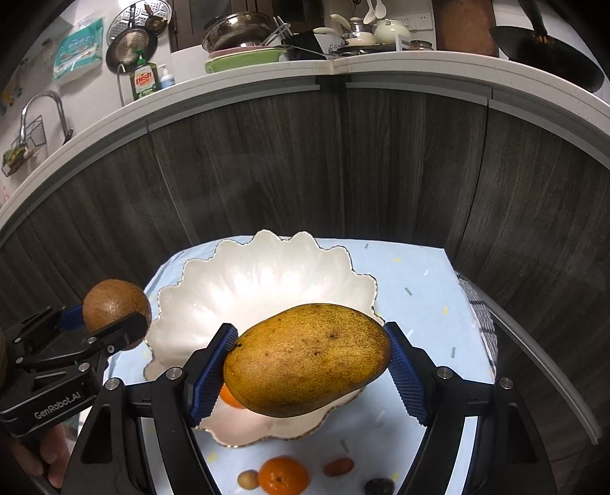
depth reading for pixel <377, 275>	35.2 centimeters
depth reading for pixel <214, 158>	44.3 centimeters
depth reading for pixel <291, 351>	8.7 centimeters
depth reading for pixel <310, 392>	8.3 centimeters
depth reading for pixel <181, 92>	30.9 centimeters
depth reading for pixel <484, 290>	33.7 centimeters
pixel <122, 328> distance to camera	11.0 centimeters
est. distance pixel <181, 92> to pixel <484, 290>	67.4 centimeters
